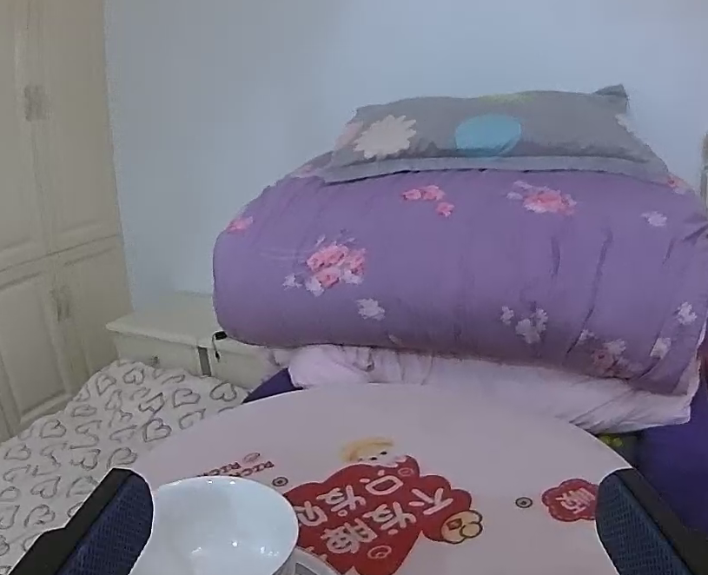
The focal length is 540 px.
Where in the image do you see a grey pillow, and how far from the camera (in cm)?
(486,129), 100.3 cm

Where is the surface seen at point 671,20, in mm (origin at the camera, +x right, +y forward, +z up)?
(764, 1015, 666)

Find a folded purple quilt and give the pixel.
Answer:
[468,277]

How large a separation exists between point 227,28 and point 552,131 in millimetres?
1146

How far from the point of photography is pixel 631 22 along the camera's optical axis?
3.491 ft

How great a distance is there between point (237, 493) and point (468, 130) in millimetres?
888

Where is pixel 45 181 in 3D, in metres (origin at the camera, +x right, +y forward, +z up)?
(-1.130, 1.700, 0.399)

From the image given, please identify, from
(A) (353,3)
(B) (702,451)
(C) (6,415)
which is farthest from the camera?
(C) (6,415)

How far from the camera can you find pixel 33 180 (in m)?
1.652

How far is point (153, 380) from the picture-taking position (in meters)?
1.538

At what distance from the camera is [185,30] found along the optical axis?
165.4 centimetres

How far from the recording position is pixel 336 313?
899mm

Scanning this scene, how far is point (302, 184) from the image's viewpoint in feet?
3.603

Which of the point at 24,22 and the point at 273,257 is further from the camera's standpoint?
the point at 24,22

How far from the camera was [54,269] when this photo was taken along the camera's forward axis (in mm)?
1753

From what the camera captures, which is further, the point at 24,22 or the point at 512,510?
the point at 24,22

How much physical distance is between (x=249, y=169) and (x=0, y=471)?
1178mm

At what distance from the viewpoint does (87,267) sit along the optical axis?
1879 millimetres

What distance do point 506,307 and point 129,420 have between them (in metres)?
1.090
